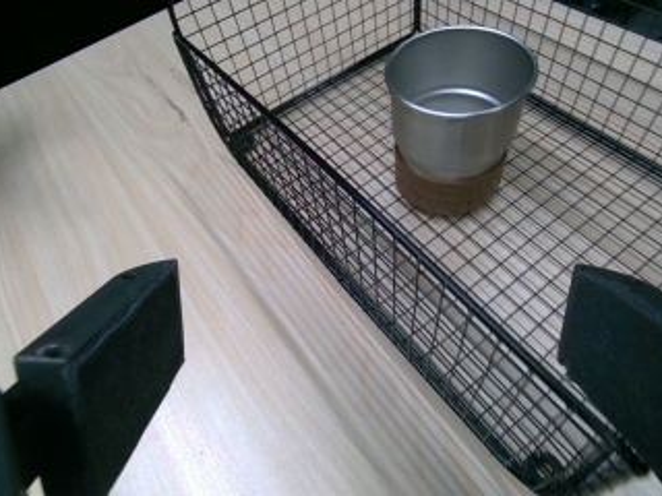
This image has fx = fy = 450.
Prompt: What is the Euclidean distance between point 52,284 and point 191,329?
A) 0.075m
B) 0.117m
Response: B) 0.117m

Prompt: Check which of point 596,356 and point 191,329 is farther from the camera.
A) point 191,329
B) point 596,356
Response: A) point 191,329

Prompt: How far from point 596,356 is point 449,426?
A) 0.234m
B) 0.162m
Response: B) 0.162m

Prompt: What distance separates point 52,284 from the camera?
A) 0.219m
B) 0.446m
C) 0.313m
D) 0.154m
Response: C) 0.313m

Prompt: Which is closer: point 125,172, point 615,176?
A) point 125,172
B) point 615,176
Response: B) point 615,176

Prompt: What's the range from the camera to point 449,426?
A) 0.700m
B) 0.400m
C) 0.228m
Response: C) 0.228m

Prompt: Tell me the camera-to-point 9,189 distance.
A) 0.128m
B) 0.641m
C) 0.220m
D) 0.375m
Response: D) 0.375m

